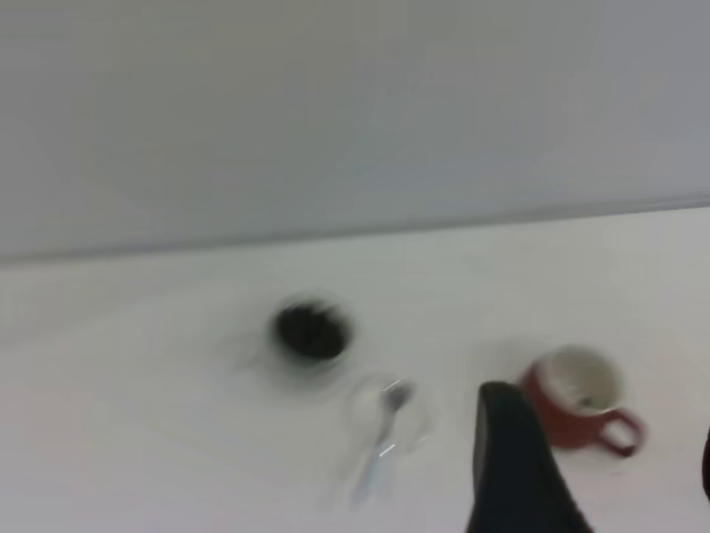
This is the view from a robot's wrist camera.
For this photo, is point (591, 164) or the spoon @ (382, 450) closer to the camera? the spoon @ (382, 450)
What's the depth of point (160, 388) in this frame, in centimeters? approximately 67.4cm
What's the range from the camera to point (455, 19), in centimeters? approximately 63.3cm
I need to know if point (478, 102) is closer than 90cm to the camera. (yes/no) yes
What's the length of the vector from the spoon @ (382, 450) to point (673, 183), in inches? approximately 21.9in
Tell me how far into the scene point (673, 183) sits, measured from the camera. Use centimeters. approximately 92.0cm
